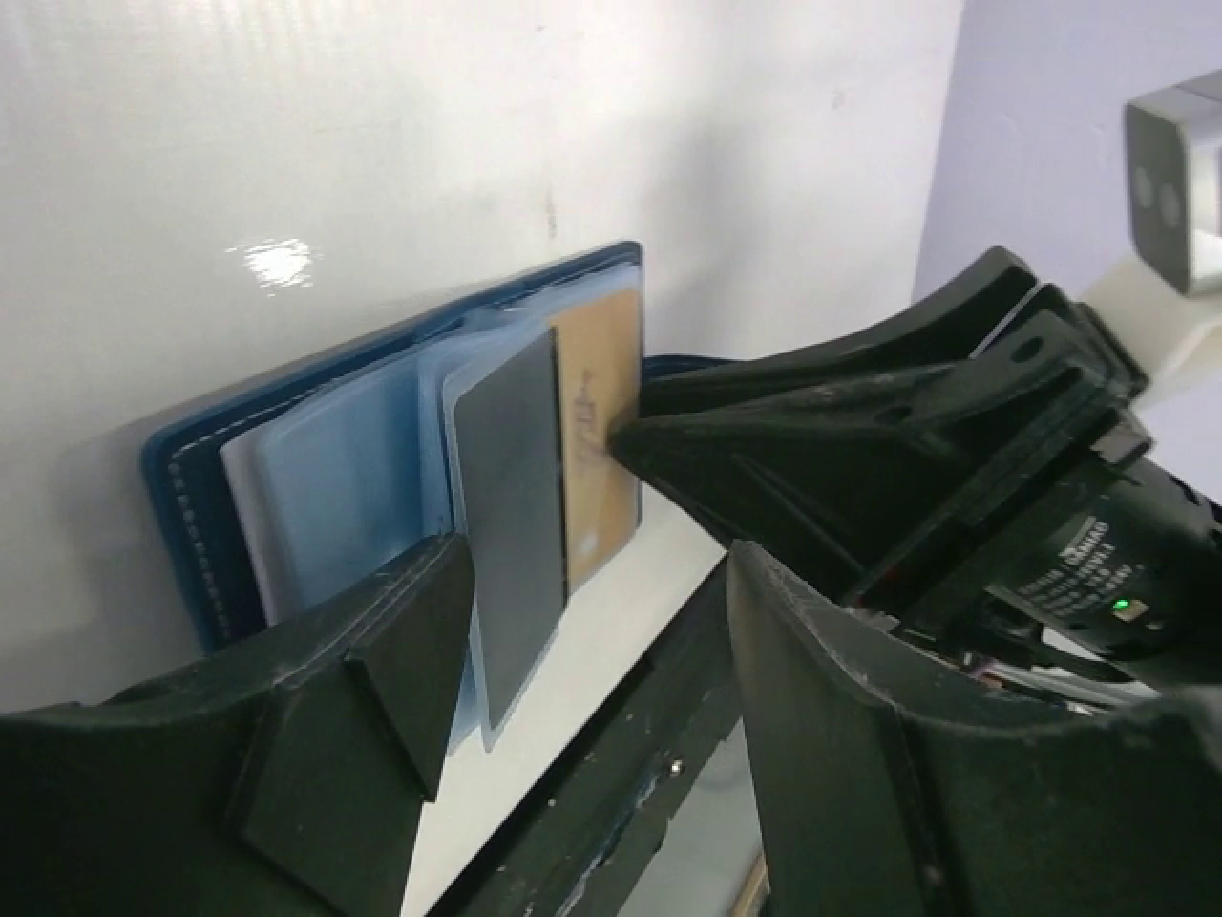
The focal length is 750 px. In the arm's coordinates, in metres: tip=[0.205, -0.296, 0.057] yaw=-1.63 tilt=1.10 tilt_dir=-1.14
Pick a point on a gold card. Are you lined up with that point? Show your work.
Gold card: pixel (596, 333)
Spot straight below the gripper: (480, 504)
Offset right in the image: about 0.061 m
Offset up in the image: about 0.022 m
Image right, in the arm's axes = (cos(yaw), sin(yaw)) = (cos(-1.63), sin(-1.63)) = (-0.059, -0.998)
Image up, in the arm's axes = (-sin(yaw), cos(yaw)) = (0.998, -0.059)
Move = offset right * image right + offset up * image up = 0.061 * (-0.059, -0.998) + 0.022 * (0.998, -0.059) = (0.018, -0.062) m
Goal = tip + move = (0.205, -0.296) + (0.018, -0.062) = (0.223, -0.358) m
Distance to move = sqrt(0.018^2 + (-0.062)^2) = 0.065 m
Lined up (within 0.02 m)? 0.065 >= 0.02, so no
